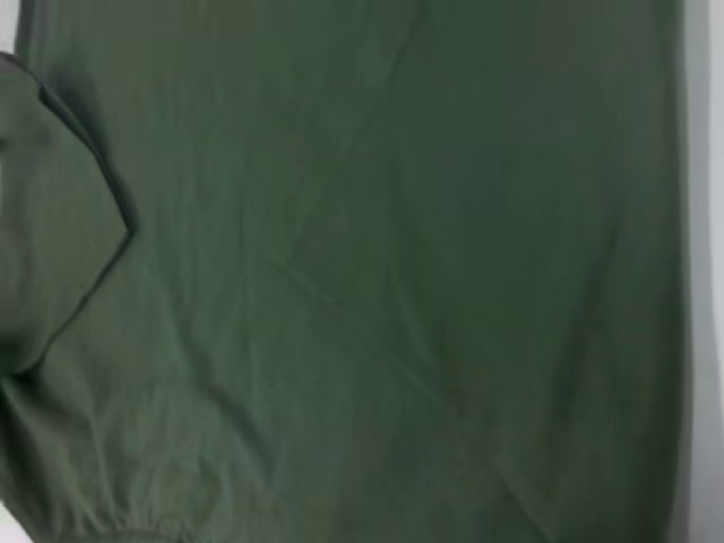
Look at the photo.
**Question:** which one closer to camera, the shirt at pixel <339, 283> or pixel <191, 221>?
**Answer:** shirt at pixel <339, 283>

**Question:** which one closer to camera, pixel <468, 70> or pixel <591, 316>?
**Answer:** pixel <591, 316>

**Question:** which one closer to camera, pixel <18, 401> or pixel <419, 241>?
**Answer:** pixel <419, 241>

**Question:** which one closer to camera, pixel <487, 260> or pixel <86, 311>?
**Answer:** pixel <487, 260>

**Question:** What's the as-the-crow-flies distance from pixel <591, 316> to pixel <419, 241> in centimeters? Roughly is fine. Leave out the unit.
**Answer:** 7

**Question:** Estimate the real-world distance between the shirt at pixel <339, 283> and pixel <468, 70>. Report lengths in centimeters. Roughly is fine. Leave out the unit.
**Answer:** 10

